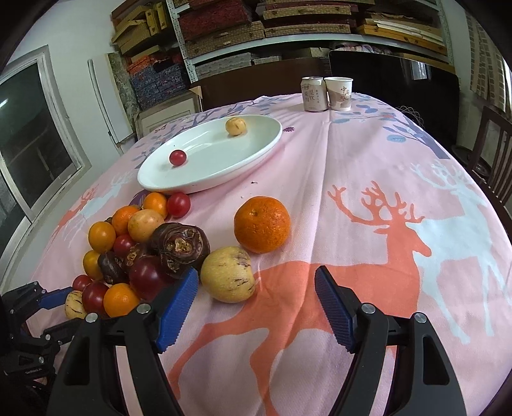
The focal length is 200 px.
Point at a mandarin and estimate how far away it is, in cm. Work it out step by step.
Location: (262, 221)
Opposite edges: (234, 224), (290, 224)
Size in the image = 290 - 234 = 56 px
True size ≈ 4.5 cm
Distance = focal length · true size / size in the image = 200 · 4.5 / 56 = 16.1 cm
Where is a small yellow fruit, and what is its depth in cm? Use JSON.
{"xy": [235, 126], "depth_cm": 34.8}
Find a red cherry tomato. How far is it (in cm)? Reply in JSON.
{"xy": [178, 203], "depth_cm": 22.1}
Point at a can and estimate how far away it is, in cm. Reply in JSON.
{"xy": [313, 88], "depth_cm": 38.7}
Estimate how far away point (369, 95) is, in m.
0.857
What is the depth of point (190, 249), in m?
0.138
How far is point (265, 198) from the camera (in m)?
0.160
